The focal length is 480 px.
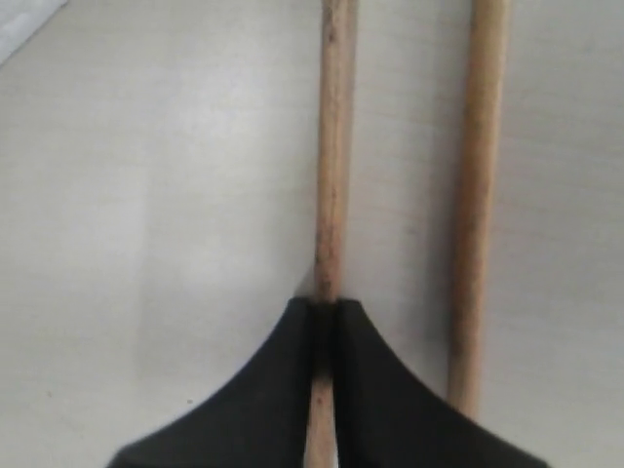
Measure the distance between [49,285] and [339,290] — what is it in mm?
77

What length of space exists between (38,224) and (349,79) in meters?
0.086

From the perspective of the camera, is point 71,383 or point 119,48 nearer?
point 119,48

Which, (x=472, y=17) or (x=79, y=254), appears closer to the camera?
(x=472, y=17)

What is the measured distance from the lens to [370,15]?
0.096 meters

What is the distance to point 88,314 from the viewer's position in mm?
130

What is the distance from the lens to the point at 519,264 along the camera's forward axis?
11.0 centimetres

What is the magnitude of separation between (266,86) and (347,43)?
0.063ft

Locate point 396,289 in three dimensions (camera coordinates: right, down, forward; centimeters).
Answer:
(2.1, 1.8, 11.6)

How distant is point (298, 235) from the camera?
0.376ft

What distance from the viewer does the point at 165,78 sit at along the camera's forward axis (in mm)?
106

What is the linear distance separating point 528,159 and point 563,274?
28 mm

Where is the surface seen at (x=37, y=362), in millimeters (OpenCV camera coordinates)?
(-78, 42, 138)

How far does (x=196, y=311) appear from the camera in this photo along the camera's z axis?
125 millimetres

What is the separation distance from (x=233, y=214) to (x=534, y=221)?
0.068 metres

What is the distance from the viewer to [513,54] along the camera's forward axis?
0.314 ft

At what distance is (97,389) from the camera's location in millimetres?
139

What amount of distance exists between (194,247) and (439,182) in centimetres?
6.1

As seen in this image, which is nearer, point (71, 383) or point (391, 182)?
point (391, 182)

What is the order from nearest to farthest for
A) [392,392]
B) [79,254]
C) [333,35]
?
1. [392,392]
2. [333,35]
3. [79,254]

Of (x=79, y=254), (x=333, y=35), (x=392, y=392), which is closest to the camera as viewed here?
(x=392, y=392)

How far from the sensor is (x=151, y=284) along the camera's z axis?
0.408 feet

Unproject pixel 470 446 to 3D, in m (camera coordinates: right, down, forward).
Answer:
(0.020, 0.029, 0.060)
